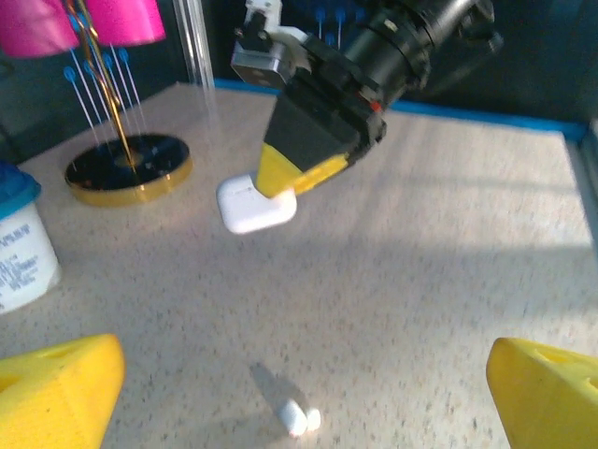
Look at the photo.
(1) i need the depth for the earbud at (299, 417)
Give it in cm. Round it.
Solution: About 22 centimeters from the camera.
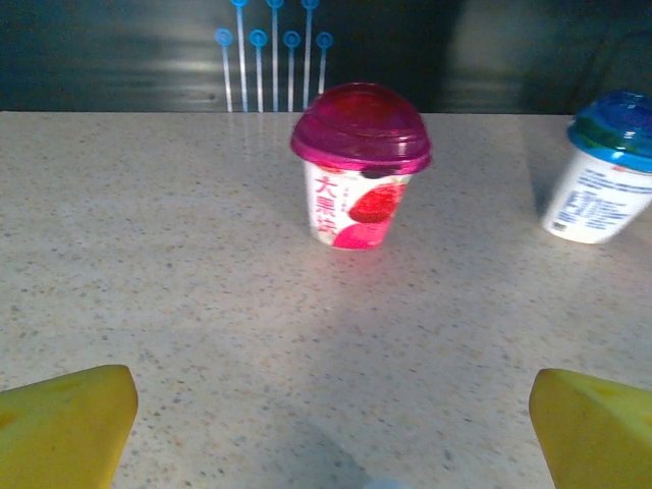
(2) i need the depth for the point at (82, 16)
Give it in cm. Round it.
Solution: About 40 centimeters from the camera.
